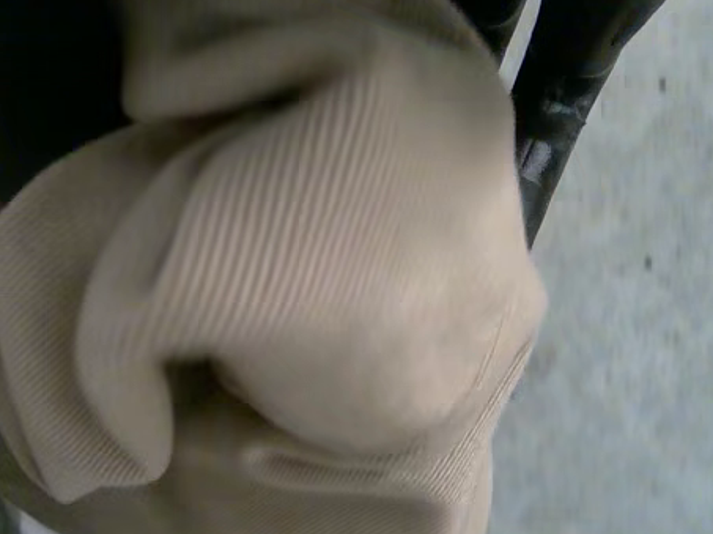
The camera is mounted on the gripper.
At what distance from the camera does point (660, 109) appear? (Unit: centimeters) 48.7
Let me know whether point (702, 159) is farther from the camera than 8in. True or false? true
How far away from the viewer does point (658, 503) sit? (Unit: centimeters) 51.7
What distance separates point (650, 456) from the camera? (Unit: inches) 20.2
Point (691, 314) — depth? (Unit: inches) 19.8
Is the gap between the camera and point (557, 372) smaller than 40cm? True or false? false
